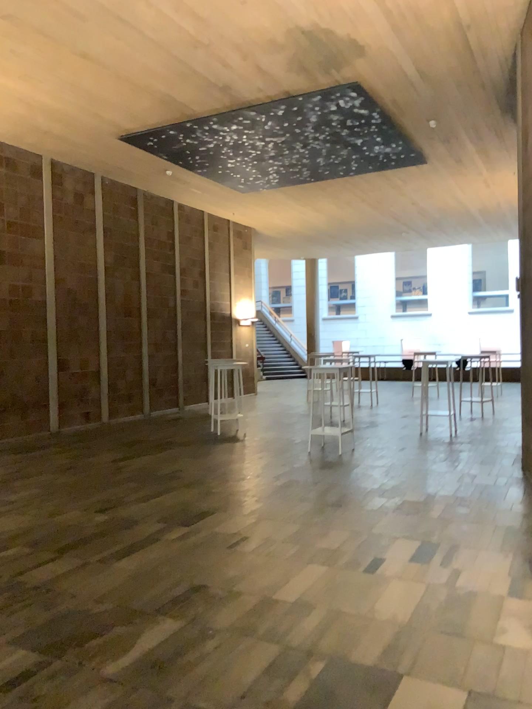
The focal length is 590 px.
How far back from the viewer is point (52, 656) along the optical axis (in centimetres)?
289

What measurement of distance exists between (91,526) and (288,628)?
2.27 meters

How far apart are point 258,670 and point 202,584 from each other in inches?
41.1

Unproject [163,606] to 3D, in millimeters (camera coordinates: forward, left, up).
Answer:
(3410, 600, -1471)

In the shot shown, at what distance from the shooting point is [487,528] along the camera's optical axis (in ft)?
15.0

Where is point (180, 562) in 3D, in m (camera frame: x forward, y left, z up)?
(4.09, 0.60, -1.46)

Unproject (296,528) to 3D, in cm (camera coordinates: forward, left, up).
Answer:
(471, -23, -141)

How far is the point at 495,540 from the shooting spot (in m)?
4.36

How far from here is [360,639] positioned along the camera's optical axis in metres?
3.00

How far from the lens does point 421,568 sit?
12.8 ft

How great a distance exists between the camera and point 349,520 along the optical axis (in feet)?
15.9

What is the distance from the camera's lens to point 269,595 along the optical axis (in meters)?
3.54

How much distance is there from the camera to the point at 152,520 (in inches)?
195

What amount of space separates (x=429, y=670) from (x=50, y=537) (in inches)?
119

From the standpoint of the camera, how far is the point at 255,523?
486 centimetres
